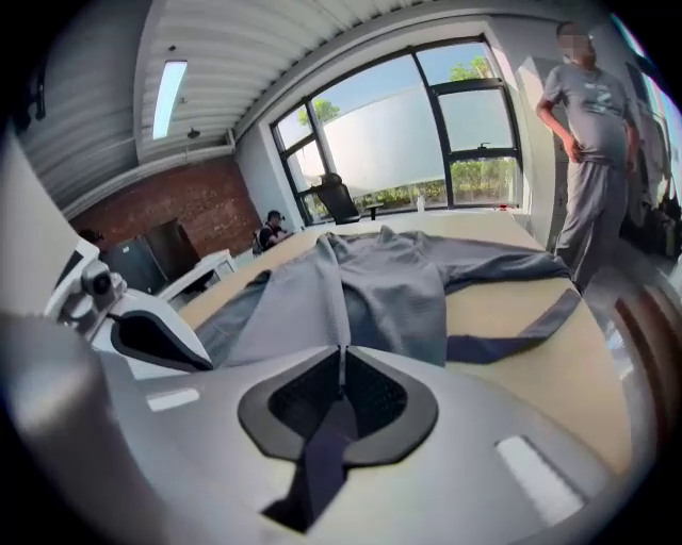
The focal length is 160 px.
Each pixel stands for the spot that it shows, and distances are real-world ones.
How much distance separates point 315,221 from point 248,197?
1649 millimetres

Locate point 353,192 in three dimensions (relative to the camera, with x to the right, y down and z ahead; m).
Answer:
(0.096, -1.205, 2.346)

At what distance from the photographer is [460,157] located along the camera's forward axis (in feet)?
4.556

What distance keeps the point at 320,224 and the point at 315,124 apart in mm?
1694

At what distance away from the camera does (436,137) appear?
141.5 cm

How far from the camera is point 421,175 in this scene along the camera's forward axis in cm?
176.2

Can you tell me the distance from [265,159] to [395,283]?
3.228 meters

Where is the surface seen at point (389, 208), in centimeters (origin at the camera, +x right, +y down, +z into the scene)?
(62.6, -90.6, 223.6)

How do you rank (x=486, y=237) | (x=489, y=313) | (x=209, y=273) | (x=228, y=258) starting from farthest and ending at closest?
(x=209, y=273), (x=228, y=258), (x=486, y=237), (x=489, y=313)

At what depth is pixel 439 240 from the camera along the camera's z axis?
1.164 feet

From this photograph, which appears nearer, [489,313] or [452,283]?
[489,313]

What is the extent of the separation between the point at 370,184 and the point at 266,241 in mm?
1765

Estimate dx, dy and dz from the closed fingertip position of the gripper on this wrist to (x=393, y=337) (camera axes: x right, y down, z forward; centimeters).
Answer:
(5.6, 2.0, 5.1)

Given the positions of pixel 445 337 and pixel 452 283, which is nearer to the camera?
pixel 445 337

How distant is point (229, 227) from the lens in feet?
8.985

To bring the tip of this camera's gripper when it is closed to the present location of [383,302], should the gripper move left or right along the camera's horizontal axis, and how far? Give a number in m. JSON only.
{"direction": "right", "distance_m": 0.054}

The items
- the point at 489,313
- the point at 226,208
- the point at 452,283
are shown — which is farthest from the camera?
the point at 226,208

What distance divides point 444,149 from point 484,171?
21.36 inches

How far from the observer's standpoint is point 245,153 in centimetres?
241.4

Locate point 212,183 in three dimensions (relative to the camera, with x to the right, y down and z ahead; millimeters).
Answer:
(-2590, -1656, 2324)

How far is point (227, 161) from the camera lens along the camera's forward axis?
2458 mm

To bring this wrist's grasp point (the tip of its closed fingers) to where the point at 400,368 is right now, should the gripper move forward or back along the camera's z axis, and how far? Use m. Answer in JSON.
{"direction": "back", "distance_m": 0.033}

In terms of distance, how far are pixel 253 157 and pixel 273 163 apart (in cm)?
55.9

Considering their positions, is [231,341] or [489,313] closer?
[489,313]

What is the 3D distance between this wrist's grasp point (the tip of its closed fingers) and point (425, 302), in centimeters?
12.0

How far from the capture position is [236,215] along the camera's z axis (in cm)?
281.8

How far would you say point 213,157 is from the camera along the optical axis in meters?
2.194
